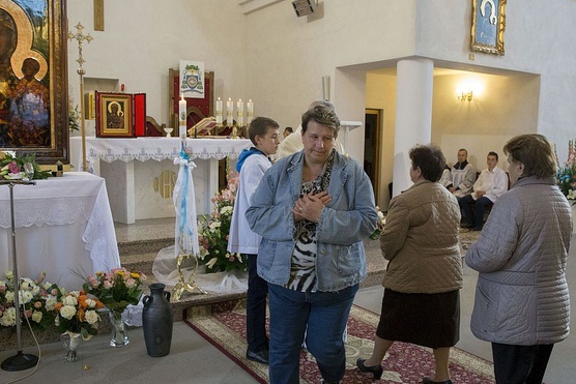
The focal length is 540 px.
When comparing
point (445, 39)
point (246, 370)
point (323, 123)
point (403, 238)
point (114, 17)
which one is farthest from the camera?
point (114, 17)

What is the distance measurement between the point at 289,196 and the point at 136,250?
143 inches

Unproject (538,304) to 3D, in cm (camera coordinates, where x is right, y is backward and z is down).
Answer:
(108, -232, 49)

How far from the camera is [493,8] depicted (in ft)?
26.8

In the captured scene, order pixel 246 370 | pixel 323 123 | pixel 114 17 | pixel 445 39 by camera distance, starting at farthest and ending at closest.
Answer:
pixel 114 17 > pixel 445 39 > pixel 246 370 > pixel 323 123

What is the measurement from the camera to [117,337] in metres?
4.09

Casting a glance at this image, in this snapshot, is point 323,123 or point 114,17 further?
point 114,17

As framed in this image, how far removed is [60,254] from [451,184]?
24.8 ft

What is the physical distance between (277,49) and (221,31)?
1436 millimetres

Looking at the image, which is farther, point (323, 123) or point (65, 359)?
point (65, 359)

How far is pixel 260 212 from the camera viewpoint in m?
2.70

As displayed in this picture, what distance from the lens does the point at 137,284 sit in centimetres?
420

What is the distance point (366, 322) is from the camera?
4.72 meters

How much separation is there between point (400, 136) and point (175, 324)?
15.1ft

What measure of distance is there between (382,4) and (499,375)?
254 inches

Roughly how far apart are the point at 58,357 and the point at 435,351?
103 inches

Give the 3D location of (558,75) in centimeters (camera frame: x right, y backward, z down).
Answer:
(465, -930, -201)

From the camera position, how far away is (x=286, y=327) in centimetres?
270

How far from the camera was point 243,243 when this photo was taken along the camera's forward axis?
381 centimetres

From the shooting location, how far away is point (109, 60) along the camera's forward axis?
9810 mm

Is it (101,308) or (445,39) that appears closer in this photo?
(101,308)

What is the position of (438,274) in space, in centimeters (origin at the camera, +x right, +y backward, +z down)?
(88, -315, 48)

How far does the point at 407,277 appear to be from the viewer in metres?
3.15
